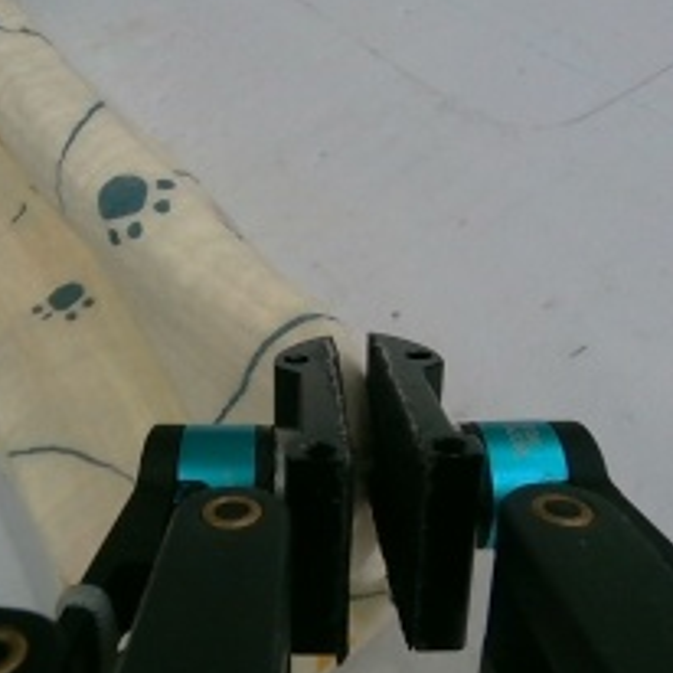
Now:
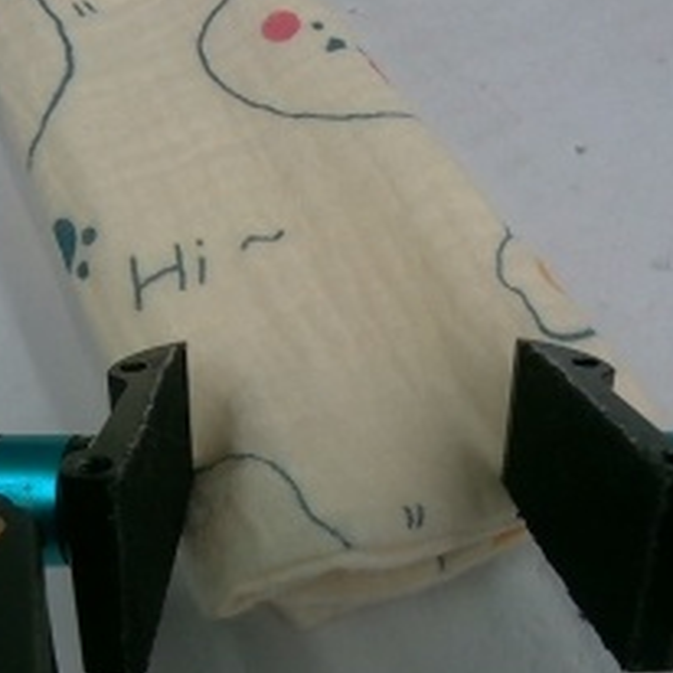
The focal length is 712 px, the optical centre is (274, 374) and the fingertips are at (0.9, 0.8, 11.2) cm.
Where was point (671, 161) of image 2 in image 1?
[468, 317]
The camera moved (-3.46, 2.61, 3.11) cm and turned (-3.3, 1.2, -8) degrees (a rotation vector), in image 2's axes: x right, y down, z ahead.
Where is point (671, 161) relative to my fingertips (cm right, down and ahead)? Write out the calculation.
Match in image 1: (468, 317)
Lens distortion: small
With the camera's turn undone = (468, 317) rotated by (3.3, -1.2, 8) degrees = (462, 303)
Parallax in x = 462 − 671 = -209 px
Pixels from centre = 462 − 274 = 188 px
Depth = (focal length × move right − pixels from centre × move ahead) / parallax = (712 × (-3.46) − 188 × 3.11) / (-209) = (-2463.52 − 584.68) / (-209) = -3048.2 / (-209) = 14.6 cm
Right of the camera = (x − centre x) × depth / focal length = (671 − 274) × 14.6 / 712 = 8.1 cm
Down from the camera = (y − centre y) × depth / focal length = (161 − 374) × 14.6 / 712 = -4.4 cm
From the fingertips = (right, down, depth) − fingertips = (8.1, -4.4, 14.6) − (0.9, 0.8, 11.2) = (7.2, -5.2, 3.4) cm
Between the fingers? no
